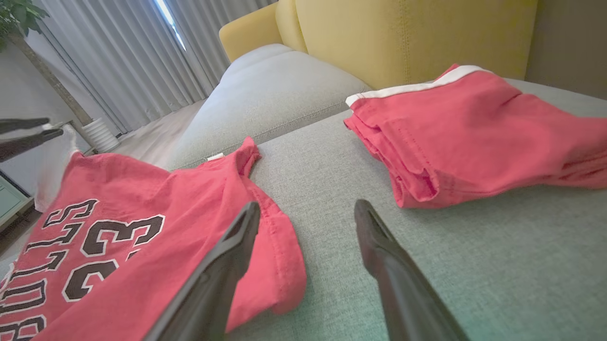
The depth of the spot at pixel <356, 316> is 123 mm.
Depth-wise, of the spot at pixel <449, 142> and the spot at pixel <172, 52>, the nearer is the spot at pixel <449, 142>.
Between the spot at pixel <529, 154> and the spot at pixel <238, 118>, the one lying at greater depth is the spot at pixel <238, 118>.
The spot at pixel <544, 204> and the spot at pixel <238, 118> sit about 565 mm from each other.
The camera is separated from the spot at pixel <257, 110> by 568 mm.
